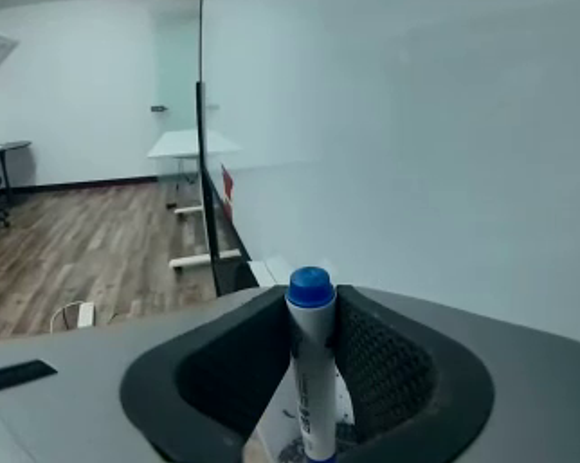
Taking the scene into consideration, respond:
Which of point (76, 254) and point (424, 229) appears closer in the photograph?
point (424, 229)

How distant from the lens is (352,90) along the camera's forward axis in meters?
0.110

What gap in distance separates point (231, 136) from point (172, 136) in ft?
5.830

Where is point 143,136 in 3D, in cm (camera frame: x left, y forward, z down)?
(187.5, 310.1, -109.5)

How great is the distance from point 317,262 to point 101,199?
346.2 cm

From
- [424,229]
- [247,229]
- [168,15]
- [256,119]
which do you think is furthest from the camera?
[168,15]

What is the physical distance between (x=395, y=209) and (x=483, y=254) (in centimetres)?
4.0

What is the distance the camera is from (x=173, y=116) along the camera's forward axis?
3.106 metres

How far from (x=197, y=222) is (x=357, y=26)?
2.482 metres

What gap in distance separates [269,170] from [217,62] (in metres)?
0.391

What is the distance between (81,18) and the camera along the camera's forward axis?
220.6 centimetres

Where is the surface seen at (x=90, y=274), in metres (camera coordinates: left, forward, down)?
(1.346, 1.734, 0.360)

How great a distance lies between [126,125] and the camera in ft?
9.773

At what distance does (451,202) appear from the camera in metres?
0.080

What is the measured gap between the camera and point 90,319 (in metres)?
1.403

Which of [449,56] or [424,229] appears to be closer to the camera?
[449,56]

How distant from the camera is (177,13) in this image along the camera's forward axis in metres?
2.525

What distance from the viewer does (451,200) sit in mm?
80

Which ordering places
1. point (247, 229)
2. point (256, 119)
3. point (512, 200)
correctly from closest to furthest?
point (512, 200)
point (256, 119)
point (247, 229)

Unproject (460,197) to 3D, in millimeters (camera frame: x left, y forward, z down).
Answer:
(-53, 76, -8)

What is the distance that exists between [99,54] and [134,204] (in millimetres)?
1867

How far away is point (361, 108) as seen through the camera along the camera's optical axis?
0.108m

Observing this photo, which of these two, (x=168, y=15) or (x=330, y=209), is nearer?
(x=330, y=209)
